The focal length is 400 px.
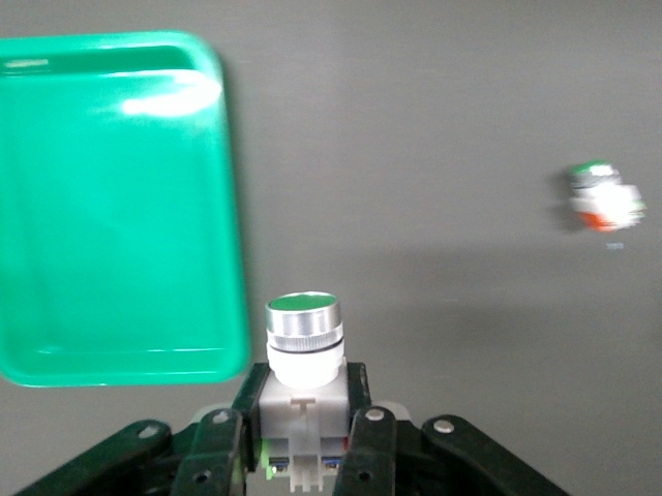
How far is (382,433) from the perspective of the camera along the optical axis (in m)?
0.109

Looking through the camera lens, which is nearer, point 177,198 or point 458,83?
point 458,83

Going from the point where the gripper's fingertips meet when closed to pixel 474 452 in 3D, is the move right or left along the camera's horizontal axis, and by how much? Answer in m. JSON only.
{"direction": "right", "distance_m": 0.045}

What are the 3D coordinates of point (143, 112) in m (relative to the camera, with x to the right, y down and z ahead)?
(-0.182, -0.134, 0.379)

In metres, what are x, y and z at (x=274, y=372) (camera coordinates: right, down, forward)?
(-0.022, 0.045, 0.150)

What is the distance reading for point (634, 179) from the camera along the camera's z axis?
1.252 ft

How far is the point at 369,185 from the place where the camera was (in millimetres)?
390

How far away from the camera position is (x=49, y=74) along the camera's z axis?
37.3 cm

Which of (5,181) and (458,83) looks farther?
(5,181)

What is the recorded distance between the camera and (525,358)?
425 mm

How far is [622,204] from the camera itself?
352 mm

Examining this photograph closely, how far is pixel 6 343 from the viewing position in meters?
0.410

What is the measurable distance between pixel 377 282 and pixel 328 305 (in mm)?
276

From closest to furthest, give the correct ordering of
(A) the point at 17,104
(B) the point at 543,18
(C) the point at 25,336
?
1. (B) the point at 543,18
2. (A) the point at 17,104
3. (C) the point at 25,336

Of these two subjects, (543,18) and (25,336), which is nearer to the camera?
(543,18)

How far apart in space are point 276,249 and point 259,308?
2.63 inches

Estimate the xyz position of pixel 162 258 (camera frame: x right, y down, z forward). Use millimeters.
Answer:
(-176, 7, 410)

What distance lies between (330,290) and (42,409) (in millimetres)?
362

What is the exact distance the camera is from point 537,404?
1.432ft

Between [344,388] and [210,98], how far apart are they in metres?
0.302

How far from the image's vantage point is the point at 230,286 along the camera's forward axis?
1.271ft

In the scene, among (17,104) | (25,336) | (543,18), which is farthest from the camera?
(25,336)

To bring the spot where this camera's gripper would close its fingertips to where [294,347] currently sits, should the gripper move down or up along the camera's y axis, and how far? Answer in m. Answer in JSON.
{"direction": "up", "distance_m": 0.030}

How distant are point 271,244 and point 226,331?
0.107 m

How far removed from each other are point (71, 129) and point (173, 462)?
15.40 inches

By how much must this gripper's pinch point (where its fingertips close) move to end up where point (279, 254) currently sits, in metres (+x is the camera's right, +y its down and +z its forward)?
(-0.045, -0.060, 0.243)

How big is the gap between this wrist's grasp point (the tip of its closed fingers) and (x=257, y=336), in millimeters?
274
